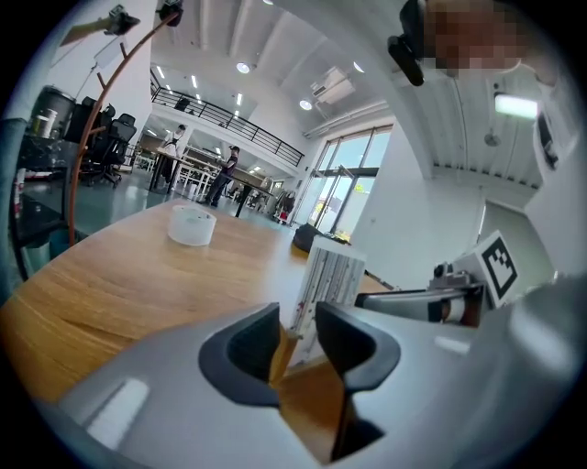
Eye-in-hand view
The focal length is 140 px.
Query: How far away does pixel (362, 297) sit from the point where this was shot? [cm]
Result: 12.4
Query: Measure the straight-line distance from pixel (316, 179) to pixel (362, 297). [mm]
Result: 5549
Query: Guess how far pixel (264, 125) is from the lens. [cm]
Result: 495.4
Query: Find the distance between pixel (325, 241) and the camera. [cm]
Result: 12.0
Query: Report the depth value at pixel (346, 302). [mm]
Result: 145
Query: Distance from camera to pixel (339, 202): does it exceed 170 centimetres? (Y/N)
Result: Y
